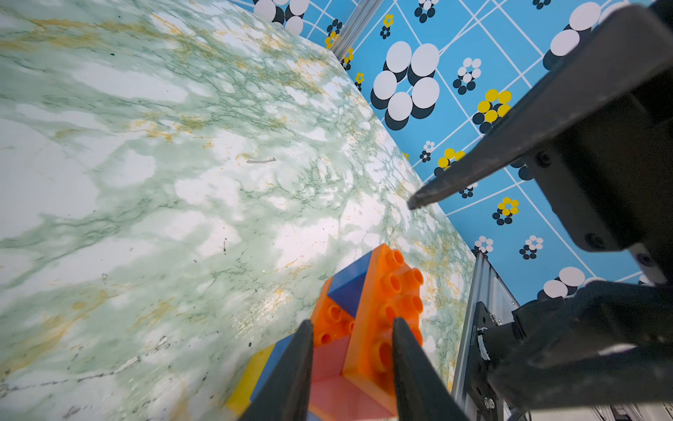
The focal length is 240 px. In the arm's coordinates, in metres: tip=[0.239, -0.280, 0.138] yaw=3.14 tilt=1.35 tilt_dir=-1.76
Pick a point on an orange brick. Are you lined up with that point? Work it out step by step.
Orange brick: pixel (391, 291)
Going straight down, the gripper lands at: (347, 331)
Offset right in the image ≈ 0.016 m
Offset up in the image ≈ 0.016 m
Image right, in the arm's axes = (cos(yaw), sin(yaw)) = (cos(3.14), sin(3.14)) = (-1.000, 0.002)
Image up, in the arm's axes = (-sin(yaw), cos(yaw)) = (-0.002, -1.000)
Move = offset right × image right + offset up × image up = 0.016 × (-1.000, 0.002) + 0.016 × (-0.002, -1.000) = (-0.016, -0.016) m
New position = tip + move = (0.239, -0.280) + (-0.016, -0.016) = (0.223, -0.296) m
Length of the move = √((-0.016)² + (-0.016)²) = 0.023 m
Lined up (within 0.02 m)? 0.023 ≥ 0.02, so no
